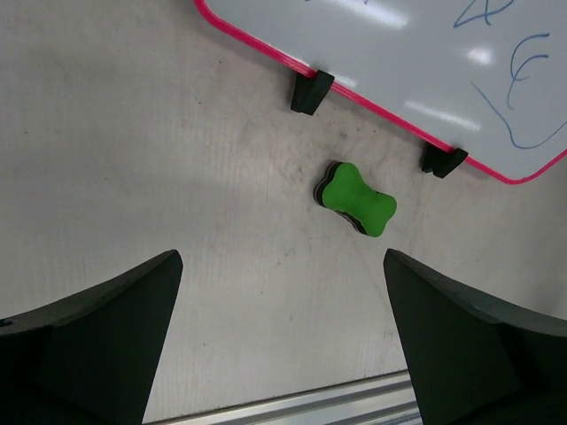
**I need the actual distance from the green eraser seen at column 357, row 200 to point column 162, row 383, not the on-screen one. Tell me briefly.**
Looks like 213 mm.

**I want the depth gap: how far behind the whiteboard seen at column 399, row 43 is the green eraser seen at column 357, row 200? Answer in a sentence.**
My estimate is 58 mm.

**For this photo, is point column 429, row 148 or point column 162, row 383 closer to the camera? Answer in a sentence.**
Point column 162, row 383 is closer to the camera.

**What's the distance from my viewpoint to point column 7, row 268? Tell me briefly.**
215 mm from the camera.

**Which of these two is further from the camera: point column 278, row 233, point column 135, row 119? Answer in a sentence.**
That's point column 278, row 233.

